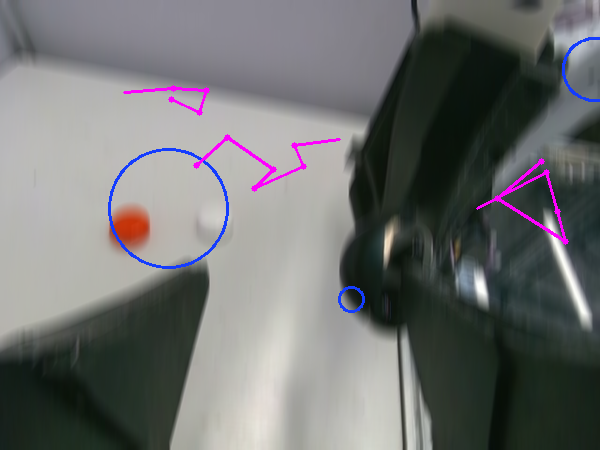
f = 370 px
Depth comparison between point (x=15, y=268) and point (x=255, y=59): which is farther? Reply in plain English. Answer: Given point (x=15, y=268) and point (x=255, y=59), the farther one from the lens is point (x=255, y=59).
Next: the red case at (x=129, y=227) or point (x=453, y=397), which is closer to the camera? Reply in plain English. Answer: Out of the red case at (x=129, y=227) and point (x=453, y=397), closest to the camera is point (x=453, y=397).
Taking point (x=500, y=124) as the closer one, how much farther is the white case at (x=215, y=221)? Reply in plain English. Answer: The front-to-back separation from point (x=500, y=124) back to the white case at (x=215, y=221) is 319 mm.
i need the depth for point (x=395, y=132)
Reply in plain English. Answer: The depth of point (x=395, y=132) is 180 mm.
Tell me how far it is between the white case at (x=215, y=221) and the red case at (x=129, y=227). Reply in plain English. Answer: The actual distance between the white case at (x=215, y=221) and the red case at (x=129, y=227) is close to 106 mm.
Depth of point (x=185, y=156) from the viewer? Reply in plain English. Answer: The camera is separated from point (x=185, y=156) by 582 mm.
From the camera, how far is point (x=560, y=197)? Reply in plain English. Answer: From where the picture was taken, point (x=560, y=197) is about 667 mm away.
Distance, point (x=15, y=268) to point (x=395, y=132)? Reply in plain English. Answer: The Euclidean distance from point (x=15, y=268) to point (x=395, y=132) measures 462 mm.
